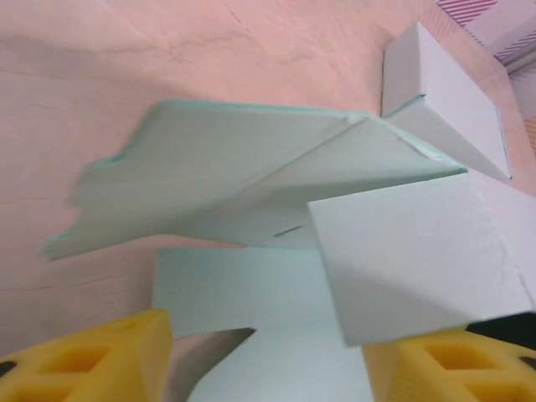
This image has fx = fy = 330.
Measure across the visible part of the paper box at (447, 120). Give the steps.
Physical span ≈ 17.4 cm
Opposite edges: (385, 52), (502, 179)
Apparent span = √((502 − 385)² + (179 − 52)²) = 173 px
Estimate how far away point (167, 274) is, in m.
0.147
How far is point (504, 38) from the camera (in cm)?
61.0
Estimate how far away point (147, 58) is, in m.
0.176
